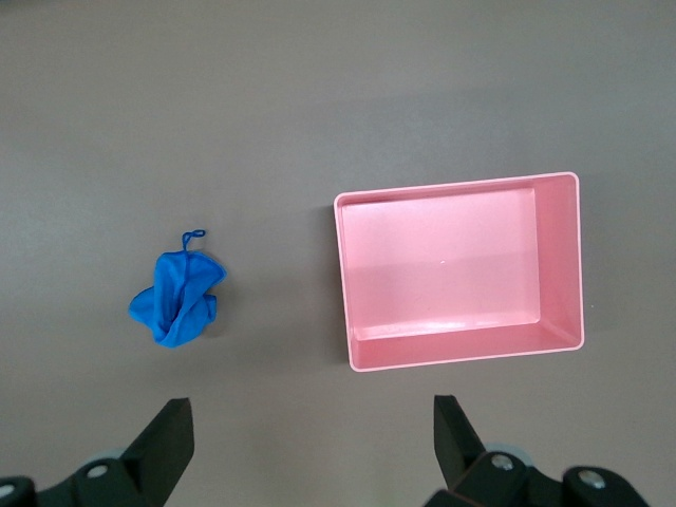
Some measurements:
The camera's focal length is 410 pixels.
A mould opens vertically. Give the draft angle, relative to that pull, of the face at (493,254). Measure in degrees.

~89°

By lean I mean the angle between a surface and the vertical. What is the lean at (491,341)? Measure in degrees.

~6°

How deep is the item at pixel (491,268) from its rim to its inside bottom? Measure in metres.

~0.086 meters

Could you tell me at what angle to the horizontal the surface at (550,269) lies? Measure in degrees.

~83°

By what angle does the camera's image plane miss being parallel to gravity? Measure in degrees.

~84°

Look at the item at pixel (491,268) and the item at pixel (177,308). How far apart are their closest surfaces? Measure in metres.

~0.172 meters

